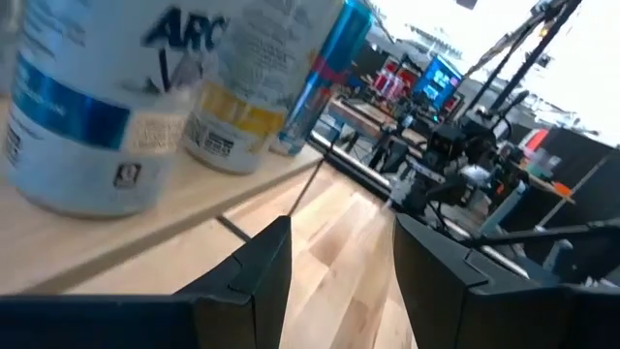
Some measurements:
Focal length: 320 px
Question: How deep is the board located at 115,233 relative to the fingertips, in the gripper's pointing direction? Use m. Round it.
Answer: About 0.01m, forward only.

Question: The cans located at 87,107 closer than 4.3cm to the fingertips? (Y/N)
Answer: N.

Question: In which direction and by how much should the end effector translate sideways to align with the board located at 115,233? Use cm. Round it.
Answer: Probably 9cm to the left.

